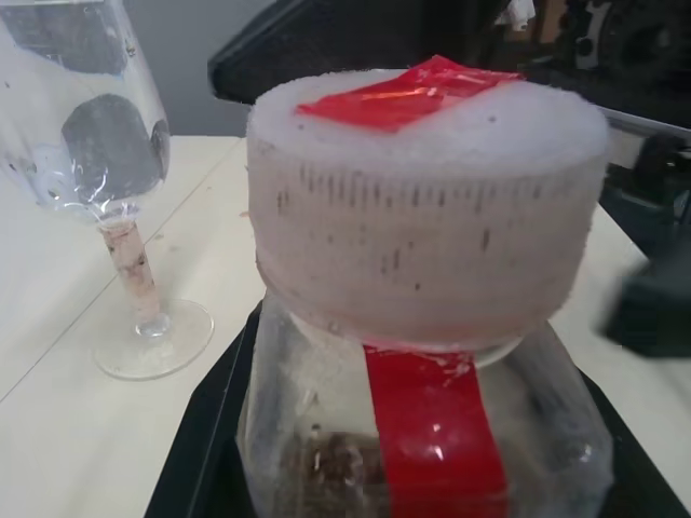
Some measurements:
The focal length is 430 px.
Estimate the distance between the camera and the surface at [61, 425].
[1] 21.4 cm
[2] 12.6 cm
1
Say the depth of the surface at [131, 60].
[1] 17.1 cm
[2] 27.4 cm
1
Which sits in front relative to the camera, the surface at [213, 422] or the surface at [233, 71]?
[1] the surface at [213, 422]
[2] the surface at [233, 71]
1
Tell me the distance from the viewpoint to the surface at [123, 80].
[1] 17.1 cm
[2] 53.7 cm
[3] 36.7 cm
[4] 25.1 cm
1
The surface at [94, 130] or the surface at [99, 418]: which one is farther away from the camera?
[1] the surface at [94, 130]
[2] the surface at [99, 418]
2
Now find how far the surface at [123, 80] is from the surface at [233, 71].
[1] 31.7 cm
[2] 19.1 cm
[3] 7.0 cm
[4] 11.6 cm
4
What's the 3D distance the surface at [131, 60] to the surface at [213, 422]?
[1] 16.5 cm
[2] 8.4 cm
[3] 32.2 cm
1
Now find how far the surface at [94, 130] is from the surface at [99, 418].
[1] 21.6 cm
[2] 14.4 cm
2
